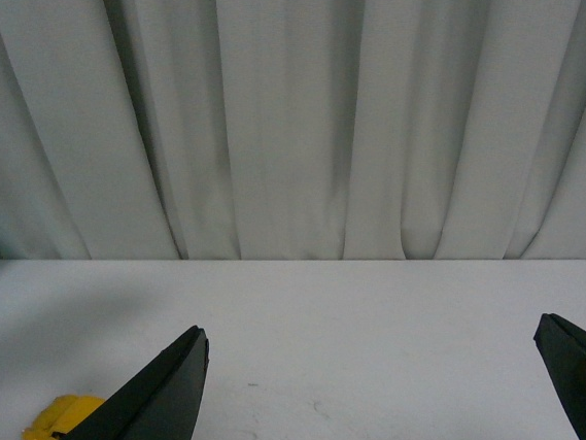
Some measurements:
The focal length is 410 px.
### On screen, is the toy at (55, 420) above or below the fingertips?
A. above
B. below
B.

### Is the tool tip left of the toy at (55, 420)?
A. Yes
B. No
B.

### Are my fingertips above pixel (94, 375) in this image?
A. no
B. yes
B.

